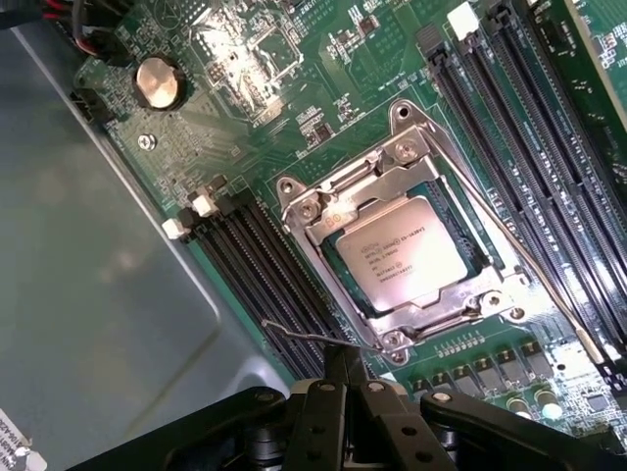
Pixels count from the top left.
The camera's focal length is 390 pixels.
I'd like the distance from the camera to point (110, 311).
Around 0.15 m.
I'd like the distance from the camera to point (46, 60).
Around 0.17 m.
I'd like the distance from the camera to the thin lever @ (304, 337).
Around 0.19 m.
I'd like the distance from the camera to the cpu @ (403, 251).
Around 0.16 m.
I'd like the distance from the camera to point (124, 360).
Around 0.14 m.
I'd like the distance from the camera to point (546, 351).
Around 0.16 m.
